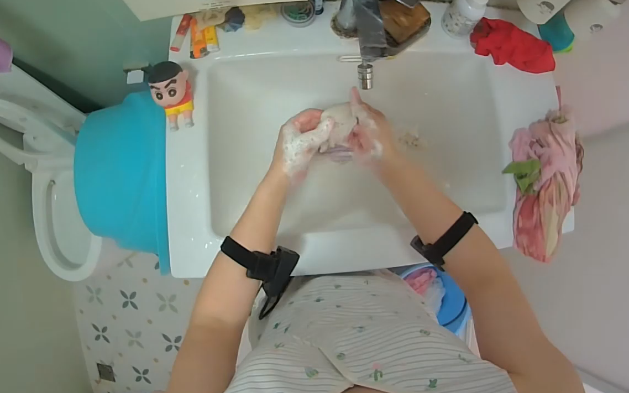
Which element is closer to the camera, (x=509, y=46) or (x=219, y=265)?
(x=219, y=265)

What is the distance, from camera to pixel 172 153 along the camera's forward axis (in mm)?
550

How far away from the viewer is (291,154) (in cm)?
42.8

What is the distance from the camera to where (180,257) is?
0.541 meters

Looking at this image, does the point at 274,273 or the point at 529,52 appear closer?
the point at 274,273

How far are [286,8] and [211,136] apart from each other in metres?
0.267

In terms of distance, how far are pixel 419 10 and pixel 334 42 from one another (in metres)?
0.166

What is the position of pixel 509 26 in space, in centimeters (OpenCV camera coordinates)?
(39.1, -31.4, 52.7)

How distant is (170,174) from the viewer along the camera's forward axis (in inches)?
21.60

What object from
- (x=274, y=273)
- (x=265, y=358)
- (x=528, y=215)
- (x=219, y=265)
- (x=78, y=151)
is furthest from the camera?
(x=78, y=151)

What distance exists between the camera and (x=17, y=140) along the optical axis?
85.6 cm

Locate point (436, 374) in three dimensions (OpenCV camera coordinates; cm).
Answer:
(10.2, 15.0, 24.2)

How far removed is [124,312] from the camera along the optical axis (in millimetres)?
1304

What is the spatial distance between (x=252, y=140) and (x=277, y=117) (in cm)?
6.1

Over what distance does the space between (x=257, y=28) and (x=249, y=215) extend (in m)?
0.355

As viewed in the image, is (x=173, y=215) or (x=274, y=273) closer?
(x=274, y=273)

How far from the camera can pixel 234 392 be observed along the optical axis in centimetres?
25.2

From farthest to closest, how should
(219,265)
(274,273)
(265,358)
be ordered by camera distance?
(274,273) > (219,265) > (265,358)

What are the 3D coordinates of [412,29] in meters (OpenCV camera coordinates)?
(0.175, -0.283, 0.522)

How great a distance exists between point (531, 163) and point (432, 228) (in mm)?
268

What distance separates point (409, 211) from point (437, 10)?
1.470 ft

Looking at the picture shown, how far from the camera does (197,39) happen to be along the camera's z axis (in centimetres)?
53.5

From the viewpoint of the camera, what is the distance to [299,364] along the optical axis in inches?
10.73
